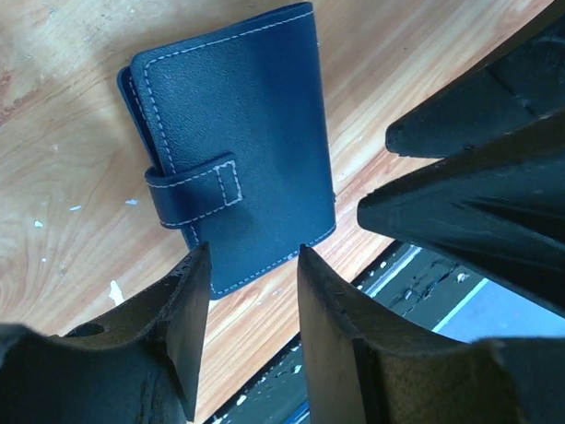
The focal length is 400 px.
does the gripper's pointing line pass within 2 centimeters of the card holder at (222,89)
No

Along the gripper's forward direction, how far do the fingertips have left to the card holder at (222,89)? Use centimetres. Just the number.
3.6

